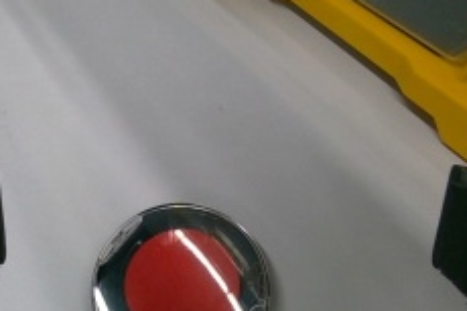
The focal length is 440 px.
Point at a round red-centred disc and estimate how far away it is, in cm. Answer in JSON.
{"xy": [181, 279], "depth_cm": 15.9}
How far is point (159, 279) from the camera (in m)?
0.159
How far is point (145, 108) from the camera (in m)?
0.213
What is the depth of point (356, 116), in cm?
20.5
